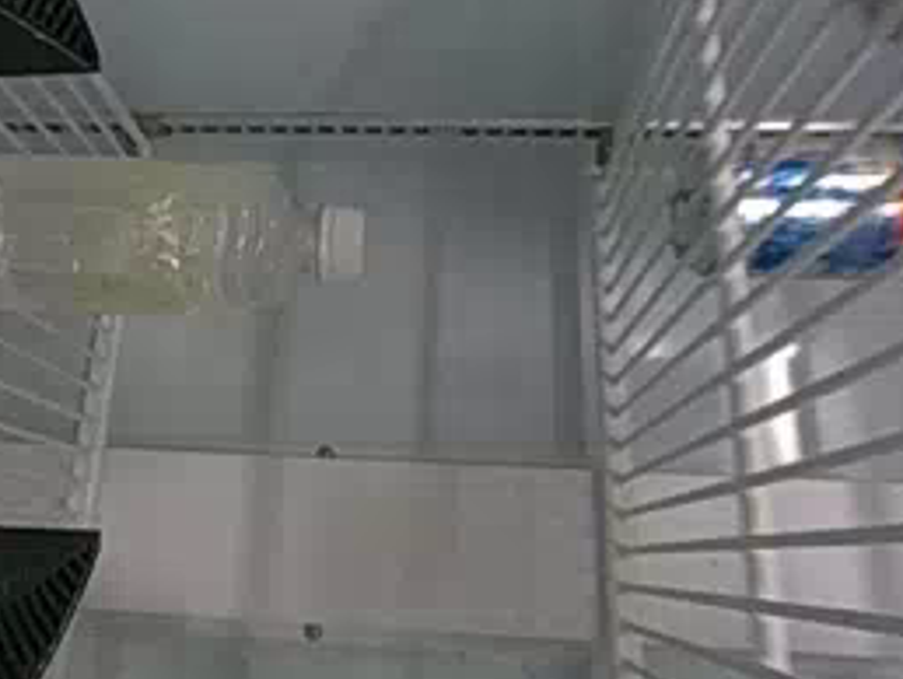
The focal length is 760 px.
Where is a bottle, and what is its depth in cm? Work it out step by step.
Pixel: (141, 239)
Edges: (158, 312), (163, 161)
Apparent span = sqrt((163 - 158)**2 + (312 - 161)**2) = 151 px
Actual span ~ 5.8 cm
Depth = focal length * actual span / apparent span = 760 * 5.8 / 151 = 29.2 cm
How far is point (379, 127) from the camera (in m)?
0.447
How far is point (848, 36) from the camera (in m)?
0.354
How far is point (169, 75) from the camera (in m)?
0.413
